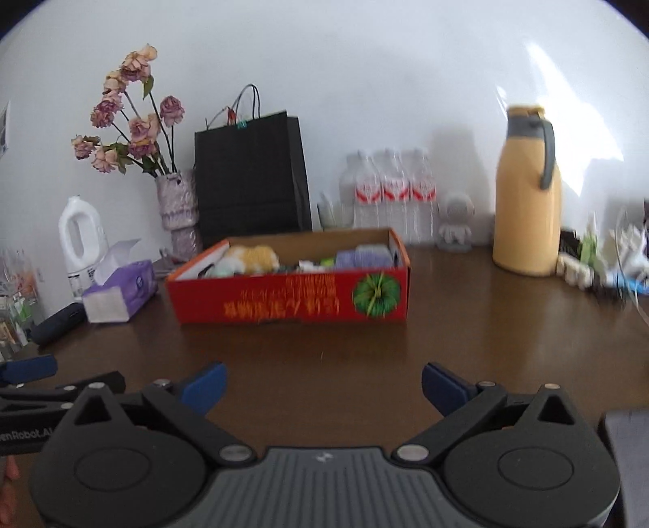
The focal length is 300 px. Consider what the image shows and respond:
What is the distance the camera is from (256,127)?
1.878 feet

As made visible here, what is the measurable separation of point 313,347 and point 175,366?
0.163 meters

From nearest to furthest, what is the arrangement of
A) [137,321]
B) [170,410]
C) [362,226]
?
[170,410], [137,321], [362,226]

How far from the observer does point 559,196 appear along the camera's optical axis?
0.398 metres

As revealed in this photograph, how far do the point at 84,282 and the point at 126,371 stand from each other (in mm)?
324

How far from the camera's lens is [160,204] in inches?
26.40

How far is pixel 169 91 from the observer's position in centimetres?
64.6

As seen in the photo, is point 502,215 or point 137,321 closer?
point 137,321

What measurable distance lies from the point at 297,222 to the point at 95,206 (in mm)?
843

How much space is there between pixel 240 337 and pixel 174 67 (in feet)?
2.692

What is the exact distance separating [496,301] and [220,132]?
651 mm

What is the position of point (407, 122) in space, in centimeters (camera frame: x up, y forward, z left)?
(38.6, 59.7, -18.7)

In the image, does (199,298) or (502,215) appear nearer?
(199,298)

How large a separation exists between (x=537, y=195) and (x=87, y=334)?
0.807 metres

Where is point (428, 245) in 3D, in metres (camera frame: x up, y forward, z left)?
(0.107, 0.665, -0.238)

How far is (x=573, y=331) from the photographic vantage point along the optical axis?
0.946ft

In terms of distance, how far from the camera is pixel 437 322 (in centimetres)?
35.7

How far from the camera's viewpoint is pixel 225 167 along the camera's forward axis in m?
0.618

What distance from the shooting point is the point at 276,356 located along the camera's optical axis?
0.322 meters

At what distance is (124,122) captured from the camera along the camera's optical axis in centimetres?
69.3

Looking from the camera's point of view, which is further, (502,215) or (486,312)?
(502,215)

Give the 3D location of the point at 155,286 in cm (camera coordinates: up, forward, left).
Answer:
(1.1, 52.8, 33.6)

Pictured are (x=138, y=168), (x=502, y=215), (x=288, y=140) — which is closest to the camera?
(x=502, y=215)
